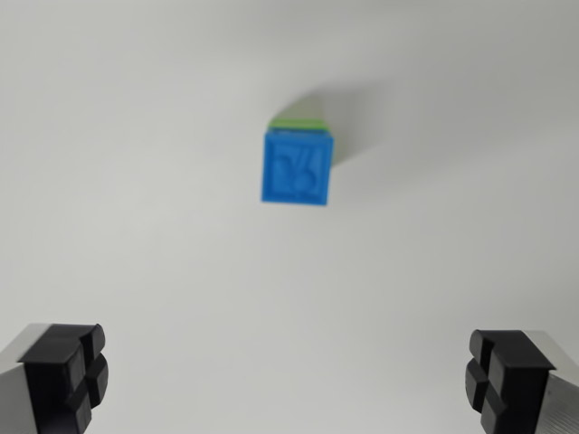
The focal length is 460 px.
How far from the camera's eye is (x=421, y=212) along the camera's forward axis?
1.561 feet

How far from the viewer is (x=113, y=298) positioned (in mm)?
508

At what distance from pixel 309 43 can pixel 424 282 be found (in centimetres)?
27.4

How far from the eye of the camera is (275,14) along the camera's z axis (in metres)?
0.424

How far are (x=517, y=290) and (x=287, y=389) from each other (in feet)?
0.924

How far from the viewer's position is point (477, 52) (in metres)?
0.432

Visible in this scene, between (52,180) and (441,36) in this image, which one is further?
(52,180)

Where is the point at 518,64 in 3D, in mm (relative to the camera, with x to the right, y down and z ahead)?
(209, -145, 434)

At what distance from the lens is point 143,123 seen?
45.3cm

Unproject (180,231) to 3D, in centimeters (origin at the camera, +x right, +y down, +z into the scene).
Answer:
(-12.3, 1.3, 48.5)

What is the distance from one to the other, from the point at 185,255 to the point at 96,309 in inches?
4.81

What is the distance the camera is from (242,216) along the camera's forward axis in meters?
0.479

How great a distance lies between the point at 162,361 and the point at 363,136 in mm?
339

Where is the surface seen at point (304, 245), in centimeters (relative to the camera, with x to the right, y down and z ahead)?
(0.8, 2.9, 48.7)

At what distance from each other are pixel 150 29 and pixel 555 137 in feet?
1.318

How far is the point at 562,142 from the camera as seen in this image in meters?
0.454

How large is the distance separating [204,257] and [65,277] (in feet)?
0.506

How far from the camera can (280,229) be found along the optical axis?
48.3cm

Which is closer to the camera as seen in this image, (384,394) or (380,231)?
(380,231)

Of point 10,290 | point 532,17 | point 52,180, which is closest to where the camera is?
point 532,17

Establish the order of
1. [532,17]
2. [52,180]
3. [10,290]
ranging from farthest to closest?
[10,290], [52,180], [532,17]

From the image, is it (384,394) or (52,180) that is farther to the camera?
(384,394)

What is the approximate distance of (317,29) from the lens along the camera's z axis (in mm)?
427
